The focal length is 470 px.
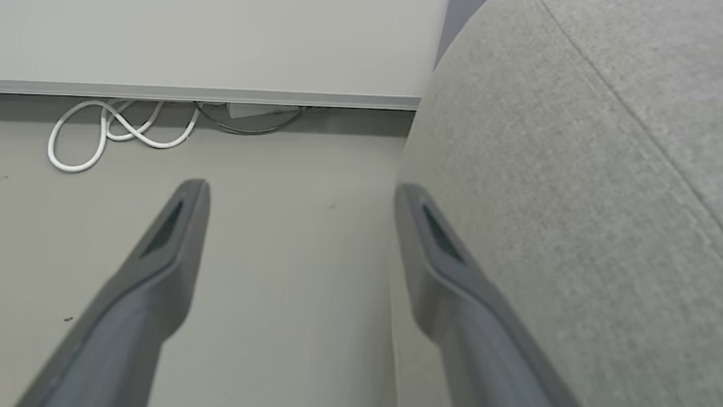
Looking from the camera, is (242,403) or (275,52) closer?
(242,403)

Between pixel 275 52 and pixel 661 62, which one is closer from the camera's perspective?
pixel 661 62

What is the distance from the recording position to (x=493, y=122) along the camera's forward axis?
214mm

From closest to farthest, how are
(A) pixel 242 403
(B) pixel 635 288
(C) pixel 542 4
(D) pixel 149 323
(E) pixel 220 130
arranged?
(D) pixel 149 323
(B) pixel 635 288
(C) pixel 542 4
(A) pixel 242 403
(E) pixel 220 130

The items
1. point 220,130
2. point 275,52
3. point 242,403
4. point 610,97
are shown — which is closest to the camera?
point 610,97

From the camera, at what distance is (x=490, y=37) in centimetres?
25.2

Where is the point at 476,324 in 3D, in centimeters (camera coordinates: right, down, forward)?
(1.7, 1.8, 7.3)

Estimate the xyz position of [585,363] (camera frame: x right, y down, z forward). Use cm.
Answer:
(5.8, 4.2, 13.2)

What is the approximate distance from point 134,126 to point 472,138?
0.57 metres

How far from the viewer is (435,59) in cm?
59.9

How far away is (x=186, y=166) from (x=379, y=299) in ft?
1.01

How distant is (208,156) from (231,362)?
0.976ft

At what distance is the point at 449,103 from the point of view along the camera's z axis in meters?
0.27

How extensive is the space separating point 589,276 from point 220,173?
0.53 m

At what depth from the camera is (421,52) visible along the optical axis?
23.28 inches

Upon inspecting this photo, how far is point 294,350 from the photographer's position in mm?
447

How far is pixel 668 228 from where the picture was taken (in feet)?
0.43

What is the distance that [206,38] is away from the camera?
550 millimetres

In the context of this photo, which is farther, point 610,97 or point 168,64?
point 168,64

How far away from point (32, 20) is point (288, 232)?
1.327 ft

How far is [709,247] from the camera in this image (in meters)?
0.12

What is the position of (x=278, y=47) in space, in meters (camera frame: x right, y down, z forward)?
(-0.104, -0.194, 0.568)

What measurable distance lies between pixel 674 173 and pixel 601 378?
0.06 metres
